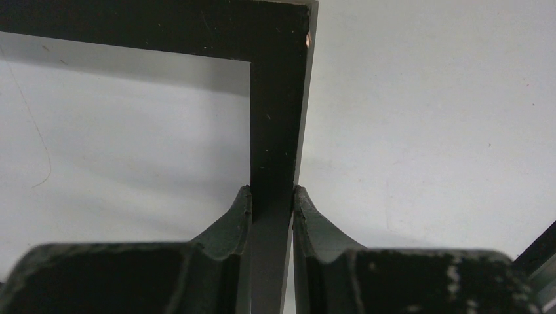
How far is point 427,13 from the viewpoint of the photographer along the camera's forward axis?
10.4 centimetres

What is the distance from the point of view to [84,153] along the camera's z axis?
0.615 ft

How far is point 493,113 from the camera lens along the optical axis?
0.117 metres

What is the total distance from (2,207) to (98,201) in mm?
115

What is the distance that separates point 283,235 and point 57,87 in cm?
15.6

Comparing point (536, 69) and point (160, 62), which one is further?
point (160, 62)

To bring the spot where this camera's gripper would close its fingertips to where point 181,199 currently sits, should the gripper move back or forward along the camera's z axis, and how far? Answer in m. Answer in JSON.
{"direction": "forward", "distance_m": 0.038}

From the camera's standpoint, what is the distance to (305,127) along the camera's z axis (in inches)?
5.33

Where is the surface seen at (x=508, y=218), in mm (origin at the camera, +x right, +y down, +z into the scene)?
(116, 31, 142)

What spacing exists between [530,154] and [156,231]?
0.231m

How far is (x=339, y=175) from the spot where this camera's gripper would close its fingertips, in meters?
0.035

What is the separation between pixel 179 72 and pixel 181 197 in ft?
0.280

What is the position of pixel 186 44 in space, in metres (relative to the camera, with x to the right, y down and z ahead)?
(-0.033, -0.040, 0.100)

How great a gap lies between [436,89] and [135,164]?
174 mm

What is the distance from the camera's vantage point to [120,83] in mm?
151

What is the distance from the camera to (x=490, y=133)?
122 mm

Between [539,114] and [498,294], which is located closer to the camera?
[498,294]

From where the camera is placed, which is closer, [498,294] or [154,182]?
[498,294]

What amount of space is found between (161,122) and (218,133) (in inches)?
1.34

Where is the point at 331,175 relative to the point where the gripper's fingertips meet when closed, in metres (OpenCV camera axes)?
(0.029, -0.009, 0.003)

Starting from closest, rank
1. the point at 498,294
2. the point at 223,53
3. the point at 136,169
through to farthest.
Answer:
the point at 498,294 → the point at 223,53 → the point at 136,169

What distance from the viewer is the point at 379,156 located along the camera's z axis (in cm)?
13.9

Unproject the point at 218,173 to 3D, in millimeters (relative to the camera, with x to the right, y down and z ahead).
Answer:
(-37, 10, 168)

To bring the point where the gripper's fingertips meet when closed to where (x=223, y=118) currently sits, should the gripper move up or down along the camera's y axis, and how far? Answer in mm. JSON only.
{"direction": "up", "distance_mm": 40}

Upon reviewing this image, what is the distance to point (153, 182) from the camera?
18.6cm

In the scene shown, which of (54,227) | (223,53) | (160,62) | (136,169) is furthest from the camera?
(54,227)

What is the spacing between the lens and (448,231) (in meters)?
0.154
